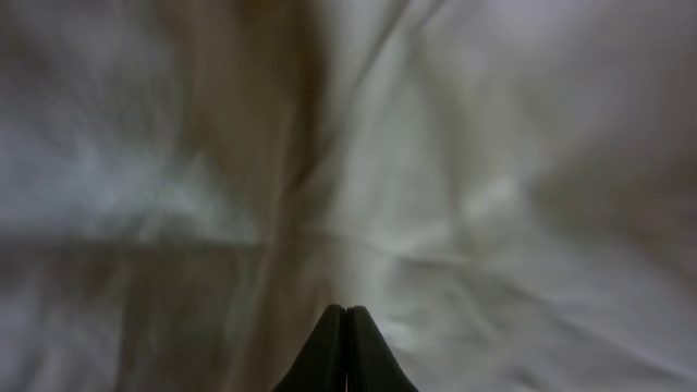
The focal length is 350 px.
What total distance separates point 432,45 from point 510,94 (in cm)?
3.5

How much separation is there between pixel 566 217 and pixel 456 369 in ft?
0.291

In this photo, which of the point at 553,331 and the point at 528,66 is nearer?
the point at 528,66

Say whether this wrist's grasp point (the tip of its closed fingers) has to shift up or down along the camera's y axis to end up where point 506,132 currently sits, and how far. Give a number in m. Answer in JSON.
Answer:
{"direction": "up", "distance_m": 0.057}

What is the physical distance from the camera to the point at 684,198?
10.0cm

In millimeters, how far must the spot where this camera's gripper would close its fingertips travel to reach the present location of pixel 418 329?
83

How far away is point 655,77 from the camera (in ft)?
0.315

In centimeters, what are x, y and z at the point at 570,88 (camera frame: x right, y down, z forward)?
(7.0, -3.3, 11.0)

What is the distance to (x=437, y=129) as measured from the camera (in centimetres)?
14.6

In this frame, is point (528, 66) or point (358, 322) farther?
point (528, 66)

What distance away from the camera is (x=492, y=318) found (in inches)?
6.07

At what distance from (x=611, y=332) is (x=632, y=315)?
0.035 feet

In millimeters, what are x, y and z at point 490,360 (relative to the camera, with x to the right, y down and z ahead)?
(66, 76, 159)

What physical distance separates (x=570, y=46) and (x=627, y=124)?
2.9 centimetres

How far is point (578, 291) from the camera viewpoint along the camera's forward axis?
0.417 feet

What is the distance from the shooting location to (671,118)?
96 millimetres

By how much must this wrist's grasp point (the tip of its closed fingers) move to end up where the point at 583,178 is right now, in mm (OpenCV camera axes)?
(78, -40, 20)

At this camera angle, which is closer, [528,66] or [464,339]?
[528,66]

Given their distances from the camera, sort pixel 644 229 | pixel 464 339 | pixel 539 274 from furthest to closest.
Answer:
pixel 464 339
pixel 539 274
pixel 644 229

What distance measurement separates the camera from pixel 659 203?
104 millimetres

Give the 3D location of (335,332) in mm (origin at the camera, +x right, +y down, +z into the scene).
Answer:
(-2, 29, 75)

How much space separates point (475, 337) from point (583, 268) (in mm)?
59

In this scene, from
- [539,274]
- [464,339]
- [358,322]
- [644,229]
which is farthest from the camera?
[464,339]

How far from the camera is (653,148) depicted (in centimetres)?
10.1

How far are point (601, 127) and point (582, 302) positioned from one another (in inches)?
2.49

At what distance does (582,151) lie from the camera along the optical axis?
11.3 centimetres
